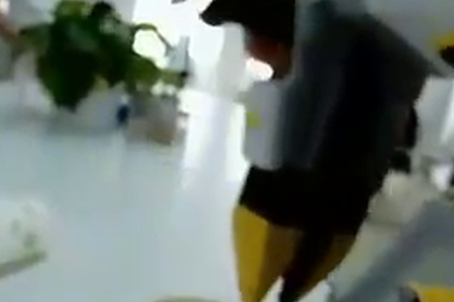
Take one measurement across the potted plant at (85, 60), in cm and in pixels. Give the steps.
Physical span ≈ 24.0 cm
Edges: (49, 97), (125, 21)
Span in pixels = √((125 - 49)² + (97 - 21)²) = 107 px
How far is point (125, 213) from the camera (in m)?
0.48
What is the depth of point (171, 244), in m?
0.43
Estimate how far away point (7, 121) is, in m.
0.80
